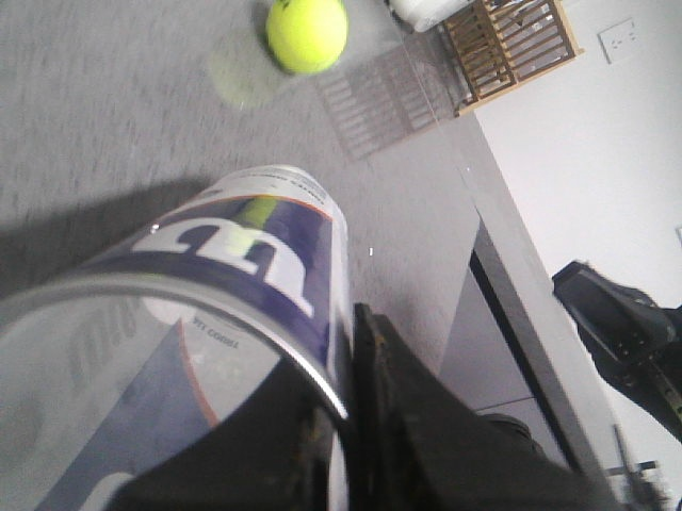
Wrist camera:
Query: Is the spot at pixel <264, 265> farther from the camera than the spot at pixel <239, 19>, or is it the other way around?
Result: spot at pixel <239, 19>
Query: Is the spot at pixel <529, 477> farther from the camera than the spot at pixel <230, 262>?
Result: no
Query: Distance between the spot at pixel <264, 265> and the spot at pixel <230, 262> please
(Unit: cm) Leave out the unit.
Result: 0.8
